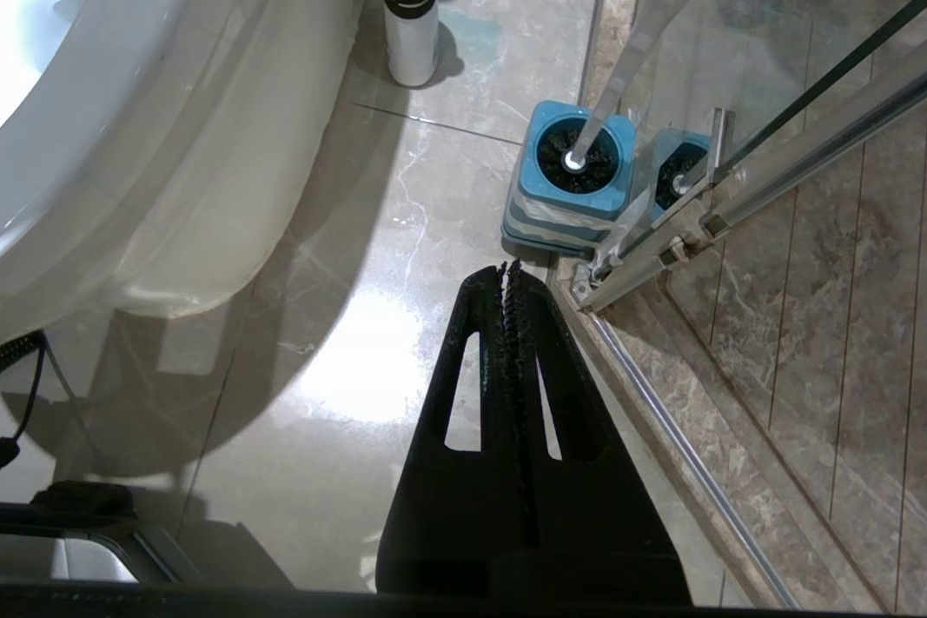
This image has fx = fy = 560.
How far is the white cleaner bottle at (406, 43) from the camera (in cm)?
60.5
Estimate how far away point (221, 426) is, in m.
0.584
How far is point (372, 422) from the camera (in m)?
0.592
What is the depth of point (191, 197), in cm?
40.8
